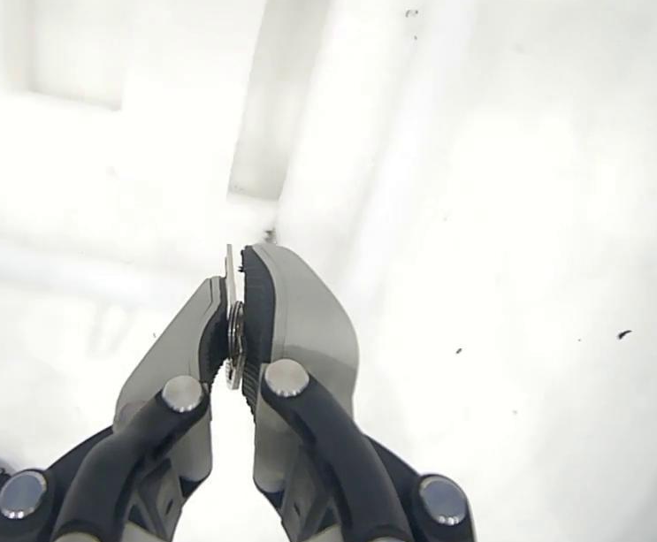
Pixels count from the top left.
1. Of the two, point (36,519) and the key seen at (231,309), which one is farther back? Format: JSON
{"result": "key seen at (231,309)"}
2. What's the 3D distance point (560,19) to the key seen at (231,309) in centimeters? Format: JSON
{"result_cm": 19.1}
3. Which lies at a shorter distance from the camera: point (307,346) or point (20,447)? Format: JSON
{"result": "point (307,346)"}
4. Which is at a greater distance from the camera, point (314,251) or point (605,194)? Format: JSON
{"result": "point (605,194)"}
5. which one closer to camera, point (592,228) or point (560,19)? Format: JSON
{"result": "point (560,19)"}
